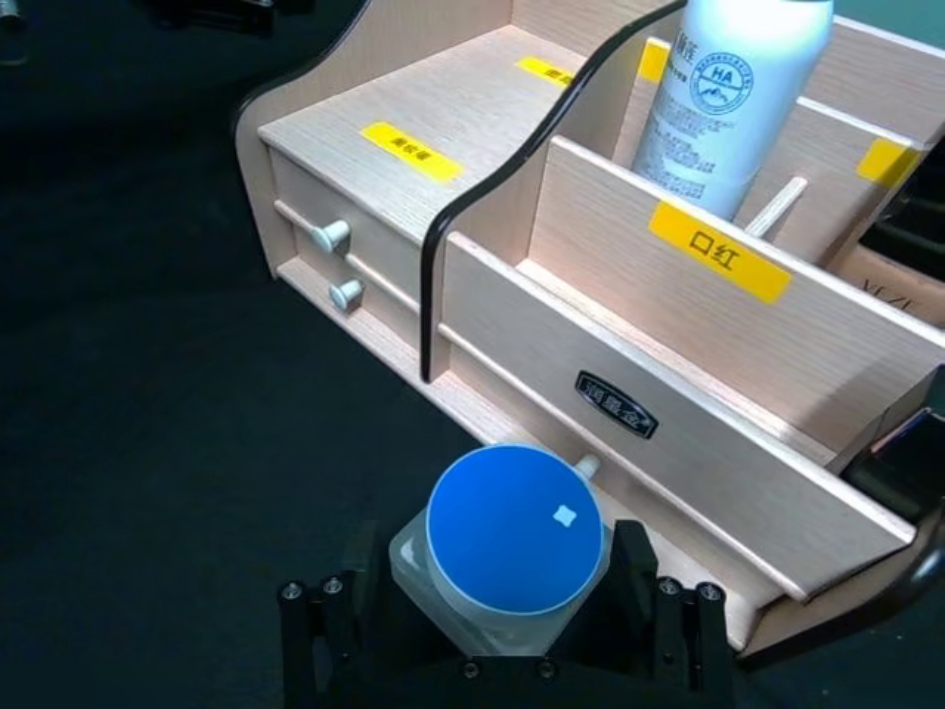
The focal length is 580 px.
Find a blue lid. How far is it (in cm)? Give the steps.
Location: (513, 516)
Opposite edges: (427, 530), (603, 530)
Apparent size = 603 - 427 = 176 px
True size ≈ 5.3 cm
Depth = focal length · true size / apparent size = 580 · 5.3 / 176 = 17.5 cm
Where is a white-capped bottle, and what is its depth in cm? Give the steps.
Location: (743, 58)
Opposite edges: (671, 53), (787, 115)
Apparent size = √((787 - 671)² + (115 - 53)²) = 132 px
True size ≈ 4.2 cm
Depth = focal length · true size / apparent size = 580 · 4.2 / 132 = 18.5 cm
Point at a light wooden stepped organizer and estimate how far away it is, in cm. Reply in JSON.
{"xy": [428, 81], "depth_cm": 28.2}
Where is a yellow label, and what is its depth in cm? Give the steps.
Location: (677, 228)
Opposite edges: (655, 213), (783, 291)
Apparent size = √((783 - 655)² + (291 - 213)²) = 150 px
True size ≈ 5.0 cm
Depth = focal length · true size / apparent size = 580 · 5.0 / 150 = 19.3 cm
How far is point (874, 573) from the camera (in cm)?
14.9
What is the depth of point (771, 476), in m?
0.16
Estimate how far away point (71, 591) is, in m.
0.20
